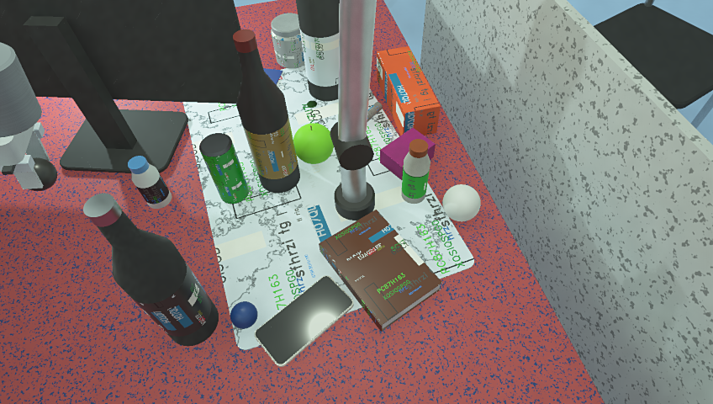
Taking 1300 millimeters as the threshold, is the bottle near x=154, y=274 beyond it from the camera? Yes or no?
No.
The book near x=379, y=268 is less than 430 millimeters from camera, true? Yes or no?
No.
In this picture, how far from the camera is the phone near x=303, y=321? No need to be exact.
About 684 millimeters.
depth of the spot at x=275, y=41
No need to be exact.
About 1012 millimeters.
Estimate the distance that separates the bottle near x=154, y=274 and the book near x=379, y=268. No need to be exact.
About 328 millimeters.
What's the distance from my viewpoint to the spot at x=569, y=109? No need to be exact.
About 812 millimeters.
